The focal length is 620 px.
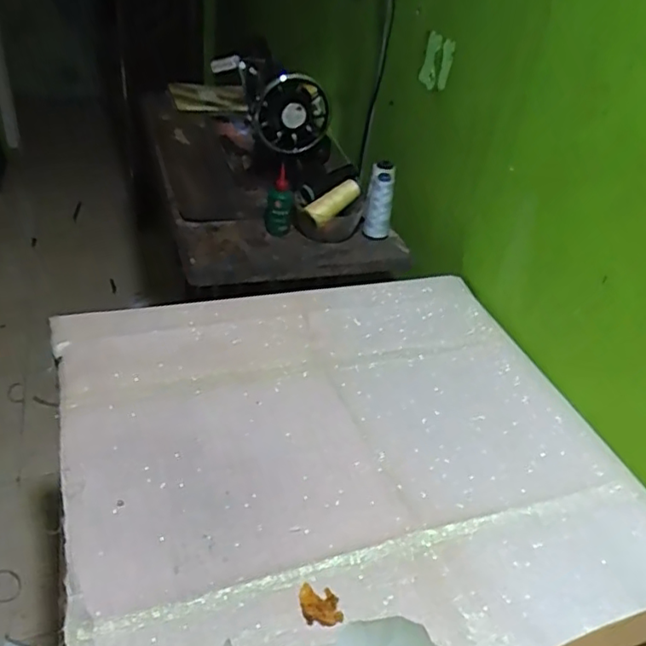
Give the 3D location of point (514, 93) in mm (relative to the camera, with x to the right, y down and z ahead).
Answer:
(248, -298, 798)

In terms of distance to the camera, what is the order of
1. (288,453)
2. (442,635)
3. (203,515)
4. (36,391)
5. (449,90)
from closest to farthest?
(442,635) < (203,515) < (288,453) < (449,90) < (36,391)

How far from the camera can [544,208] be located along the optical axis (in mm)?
798

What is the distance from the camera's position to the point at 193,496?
62.1 cm

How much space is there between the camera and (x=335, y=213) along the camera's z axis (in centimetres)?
101.5

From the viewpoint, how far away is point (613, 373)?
70.7 centimetres

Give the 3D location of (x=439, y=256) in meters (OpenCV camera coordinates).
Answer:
(0.186, -0.106, 0.986)

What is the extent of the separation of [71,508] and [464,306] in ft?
1.915

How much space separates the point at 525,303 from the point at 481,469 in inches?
10.40

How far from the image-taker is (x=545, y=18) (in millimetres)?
727

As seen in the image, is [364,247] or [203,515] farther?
[364,247]

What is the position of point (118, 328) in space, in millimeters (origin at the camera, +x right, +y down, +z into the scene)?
(-264, 7, 795)

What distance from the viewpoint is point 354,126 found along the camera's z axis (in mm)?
1226

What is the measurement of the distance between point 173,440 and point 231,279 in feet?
1.146

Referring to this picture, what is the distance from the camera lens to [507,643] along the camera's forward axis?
524mm

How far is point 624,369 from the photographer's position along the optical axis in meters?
0.693

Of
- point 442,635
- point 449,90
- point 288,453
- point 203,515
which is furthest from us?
point 449,90

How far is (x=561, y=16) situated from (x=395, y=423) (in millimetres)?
503

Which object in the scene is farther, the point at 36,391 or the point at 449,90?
the point at 36,391

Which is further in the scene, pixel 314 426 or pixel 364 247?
pixel 364 247

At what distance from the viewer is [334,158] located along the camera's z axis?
1097 millimetres

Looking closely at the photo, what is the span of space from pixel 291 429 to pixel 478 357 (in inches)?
11.39

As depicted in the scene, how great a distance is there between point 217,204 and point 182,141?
1.042ft
